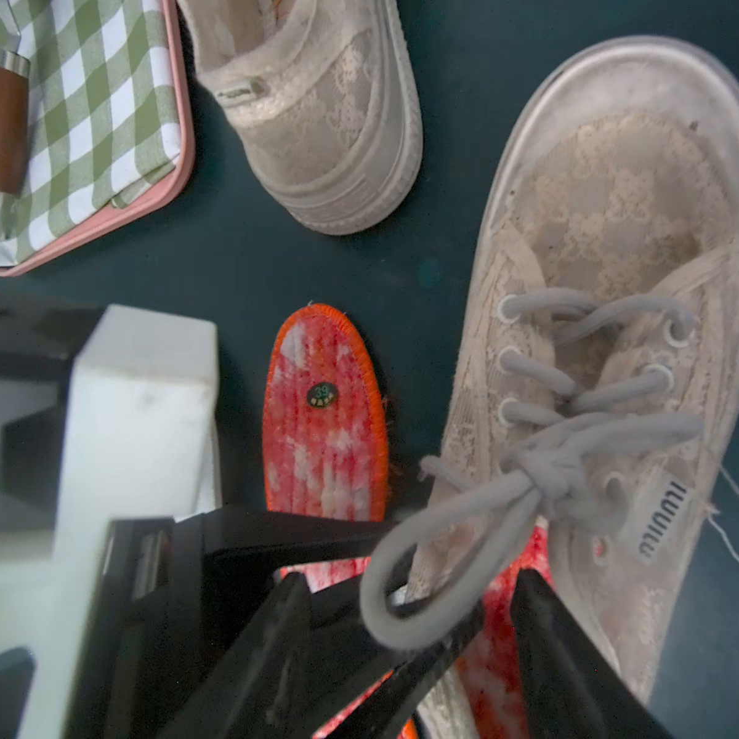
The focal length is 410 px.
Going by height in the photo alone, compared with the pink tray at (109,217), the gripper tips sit lower.
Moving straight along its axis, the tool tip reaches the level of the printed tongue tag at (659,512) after 28 millimeters.
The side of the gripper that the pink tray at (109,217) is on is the left.
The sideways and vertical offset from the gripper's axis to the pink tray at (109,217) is 190 millimeters to the left and 47 millimeters up.
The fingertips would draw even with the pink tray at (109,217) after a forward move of 218 millimeters.
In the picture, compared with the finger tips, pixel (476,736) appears lower.
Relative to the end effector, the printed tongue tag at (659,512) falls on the right.
